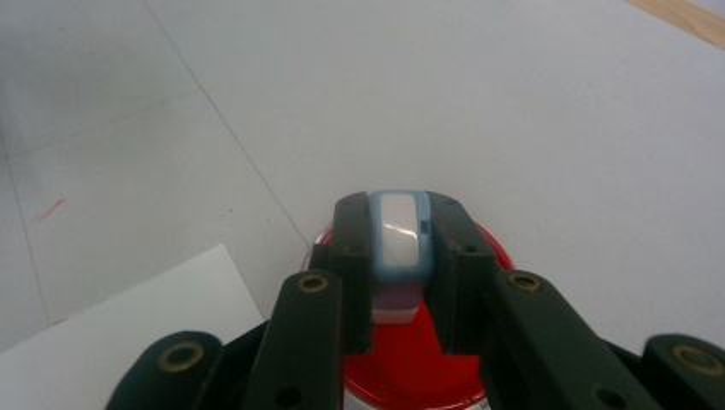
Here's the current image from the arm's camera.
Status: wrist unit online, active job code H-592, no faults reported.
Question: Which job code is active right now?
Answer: The active job code is H-592.

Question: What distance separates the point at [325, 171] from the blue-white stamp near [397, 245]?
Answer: Between the point at [325, 171] and the blue-white stamp near [397, 245], the distance is 3.7 in.

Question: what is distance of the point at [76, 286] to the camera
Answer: The z-distance from the camera to the point at [76, 286] is 5.4 in.

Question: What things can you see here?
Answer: Gripper, small blue-and-white object, round red object, white sheet, pale surface

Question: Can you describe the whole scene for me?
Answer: A dark gripper is holding a small blue-and-white object between its fingers, above a round red item with a pale rim. The surface below is a light grey-white with thin lines and a small red mark, and a plain white sheet lies on the left. A strip of light wood shows in the upper right corner.

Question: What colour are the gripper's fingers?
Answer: Dark grey or black

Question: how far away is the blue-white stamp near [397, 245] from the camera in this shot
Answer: The z-distance from the camera to the blue-white stamp near [397, 245] is 3.4 in.

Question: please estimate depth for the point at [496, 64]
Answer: The point at [496, 64] appears at a camera distance of 8.8 in.

